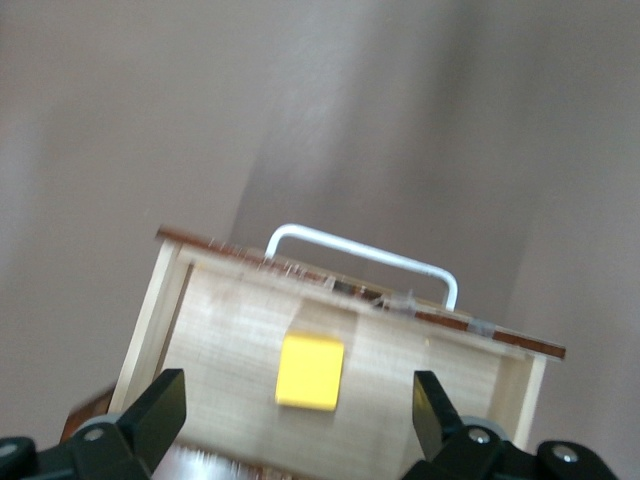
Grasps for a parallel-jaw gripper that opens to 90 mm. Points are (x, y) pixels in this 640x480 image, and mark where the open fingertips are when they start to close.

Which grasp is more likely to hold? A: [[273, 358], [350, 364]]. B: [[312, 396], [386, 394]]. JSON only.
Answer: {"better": "A", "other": "finger_hits_object"}

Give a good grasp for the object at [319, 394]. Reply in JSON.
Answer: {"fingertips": [[270, 359], [351, 371]]}

